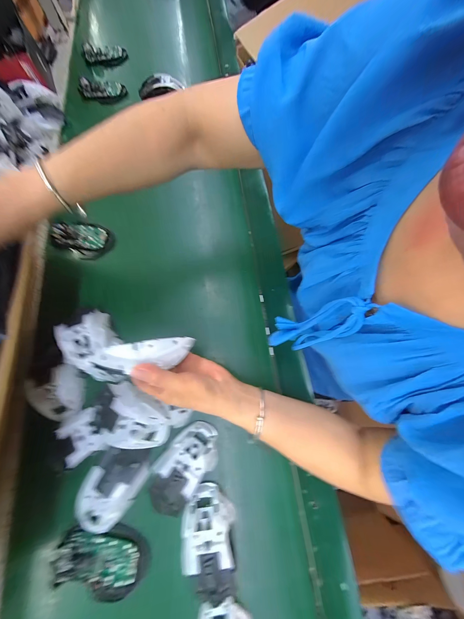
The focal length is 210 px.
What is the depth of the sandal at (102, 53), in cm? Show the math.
Edge pixels: (81, 54), (128, 58)
Physical size ≈ 13.2 cm
Size in pixels = √((128 − 81)² + (58 − 54)²) = 47 px
Depth = focal length × physical size ÷ size in pixels = 210 × 13.2 ÷ 47 = 59.0 cm
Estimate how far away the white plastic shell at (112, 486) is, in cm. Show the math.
Edge pixels: (141, 449), (91, 533)
Physical size ≈ 13.2 cm
Size in pixels = √((141 − 91)² + (533 − 449)²) = 98 px
Depth = focal length × physical size ÷ size in pixels = 210 × 13.2 ÷ 98 = 28.3 cm
